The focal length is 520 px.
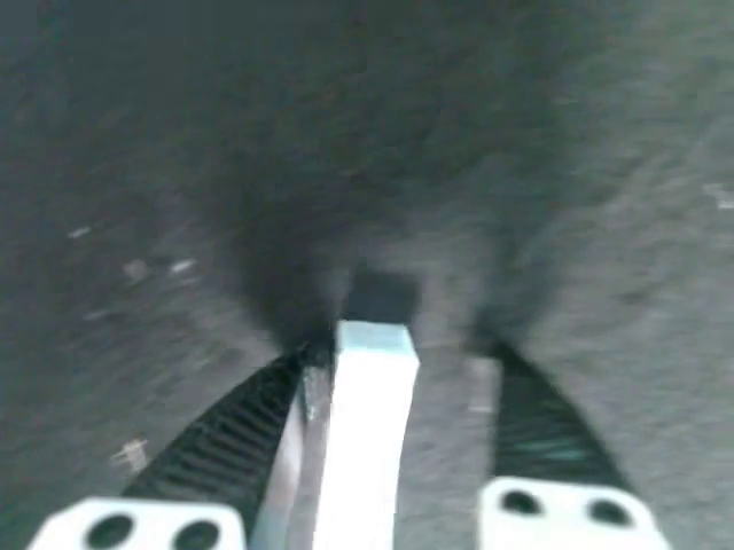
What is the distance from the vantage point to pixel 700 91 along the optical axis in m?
0.11

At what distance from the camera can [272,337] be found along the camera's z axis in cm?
13.1

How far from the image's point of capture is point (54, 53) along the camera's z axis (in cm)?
10.4

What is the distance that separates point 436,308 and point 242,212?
0.171 ft

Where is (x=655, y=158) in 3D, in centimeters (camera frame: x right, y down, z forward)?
(6.6, -2.5, 11.9)

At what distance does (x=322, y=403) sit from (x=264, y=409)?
0.084ft

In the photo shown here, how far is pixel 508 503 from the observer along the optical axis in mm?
81

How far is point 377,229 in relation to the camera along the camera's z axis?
121 millimetres

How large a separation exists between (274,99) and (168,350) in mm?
67

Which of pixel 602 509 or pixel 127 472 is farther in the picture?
pixel 127 472

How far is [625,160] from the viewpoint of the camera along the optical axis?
118 mm

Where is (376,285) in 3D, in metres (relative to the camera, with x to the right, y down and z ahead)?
(0.003, 0.004, 0.126)

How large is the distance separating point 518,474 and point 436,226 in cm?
5.7

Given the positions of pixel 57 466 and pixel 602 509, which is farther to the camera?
pixel 57 466

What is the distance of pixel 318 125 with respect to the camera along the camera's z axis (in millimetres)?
112

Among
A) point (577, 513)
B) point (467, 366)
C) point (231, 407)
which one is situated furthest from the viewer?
point (467, 366)

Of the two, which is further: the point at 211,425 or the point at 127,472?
the point at 127,472

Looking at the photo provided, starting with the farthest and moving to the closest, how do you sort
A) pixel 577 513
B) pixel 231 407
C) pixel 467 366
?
pixel 467 366 > pixel 231 407 > pixel 577 513

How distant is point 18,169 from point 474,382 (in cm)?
11.9

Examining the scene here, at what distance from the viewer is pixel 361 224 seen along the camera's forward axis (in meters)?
0.12

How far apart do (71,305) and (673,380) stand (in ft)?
0.51

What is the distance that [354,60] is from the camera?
10.8 cm

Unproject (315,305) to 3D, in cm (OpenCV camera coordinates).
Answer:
(-1.2, 0.9, 12.7)
